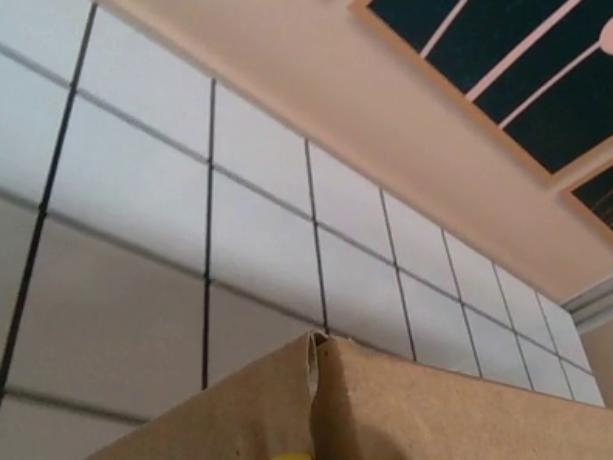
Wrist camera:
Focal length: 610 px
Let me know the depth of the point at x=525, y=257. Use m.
0.787
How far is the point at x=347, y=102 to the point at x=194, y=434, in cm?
49.1
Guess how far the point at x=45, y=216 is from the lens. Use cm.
32.2
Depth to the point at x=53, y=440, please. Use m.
0.260
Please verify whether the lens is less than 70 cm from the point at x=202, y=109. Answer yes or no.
yes
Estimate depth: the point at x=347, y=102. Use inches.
22.9
